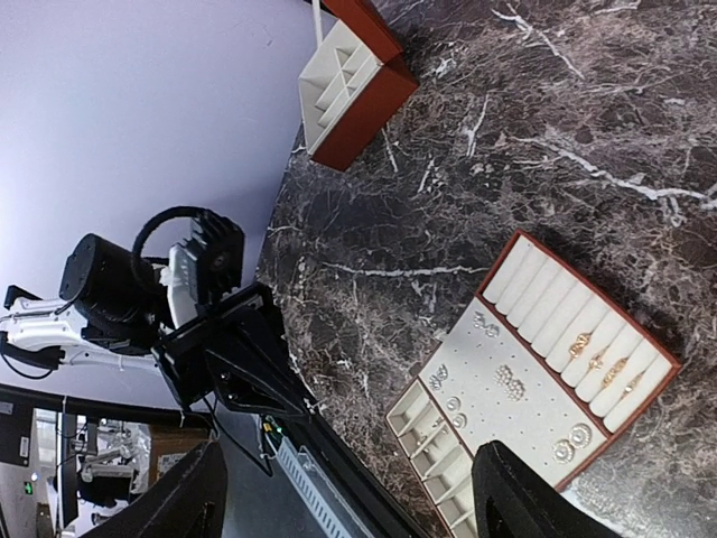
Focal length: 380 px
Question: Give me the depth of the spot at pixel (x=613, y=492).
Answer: Approximately 179 mm.

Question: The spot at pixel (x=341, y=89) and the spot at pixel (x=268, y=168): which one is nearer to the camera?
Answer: The spot at pixel (x=341, y=89).

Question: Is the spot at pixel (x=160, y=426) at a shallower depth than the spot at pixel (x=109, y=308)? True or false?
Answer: False.

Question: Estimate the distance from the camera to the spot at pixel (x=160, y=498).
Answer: Approximately 64 mm.

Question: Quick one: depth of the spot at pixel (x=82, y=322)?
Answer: Approximately 322 mm.

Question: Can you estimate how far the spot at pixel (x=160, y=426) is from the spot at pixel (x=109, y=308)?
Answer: Approximately 673 mm.

